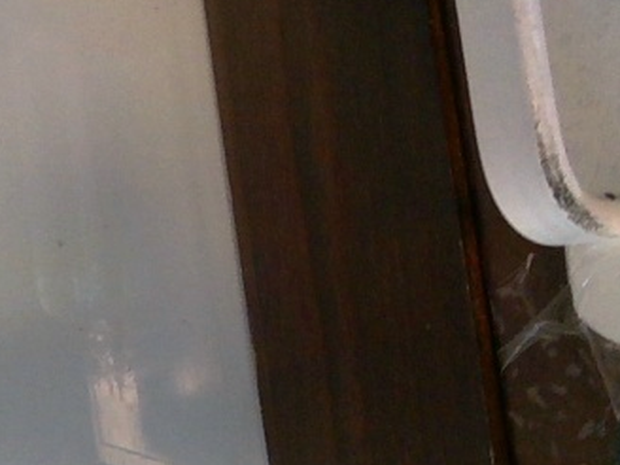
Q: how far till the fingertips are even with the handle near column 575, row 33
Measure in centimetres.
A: 7.0 cm
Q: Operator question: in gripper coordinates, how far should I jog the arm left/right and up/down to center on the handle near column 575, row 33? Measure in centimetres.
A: 5.7 cm right, 3.7 cm up
